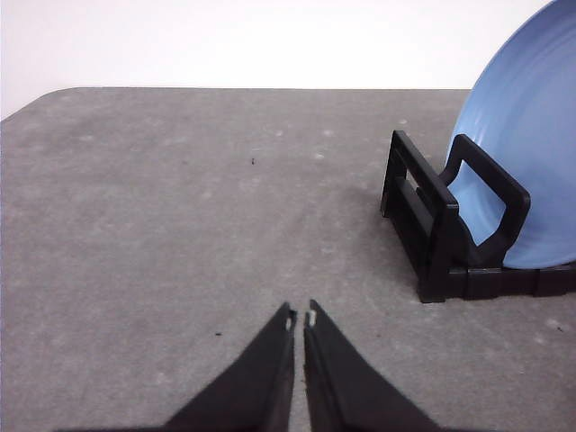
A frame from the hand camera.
pixel (347,261) z-depth - 32.3 centimeters
dist pixel (456,42) to pixel (12,68) - 73.3 centimeters
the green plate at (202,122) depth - not in this picture
blue plate position in the image - (532,153)
depth at the black dish rack at (440,226) - 25.3 centimeters
